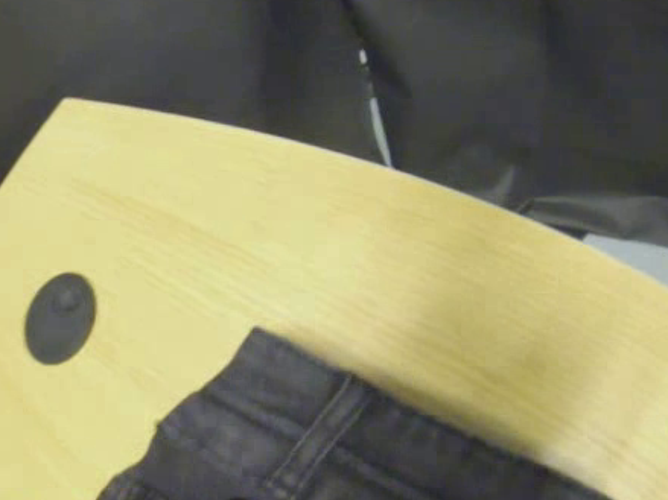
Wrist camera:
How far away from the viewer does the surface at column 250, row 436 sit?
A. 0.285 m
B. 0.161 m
B. 0.161 m

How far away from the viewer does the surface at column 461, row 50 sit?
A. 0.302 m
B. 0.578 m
B. 0.578 m

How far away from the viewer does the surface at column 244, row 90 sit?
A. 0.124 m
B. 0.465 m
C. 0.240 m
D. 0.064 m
B. 0.465 m

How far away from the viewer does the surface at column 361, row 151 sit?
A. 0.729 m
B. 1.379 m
A. 0.729 m

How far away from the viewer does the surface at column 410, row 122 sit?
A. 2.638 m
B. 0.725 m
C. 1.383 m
B. 0.725 m

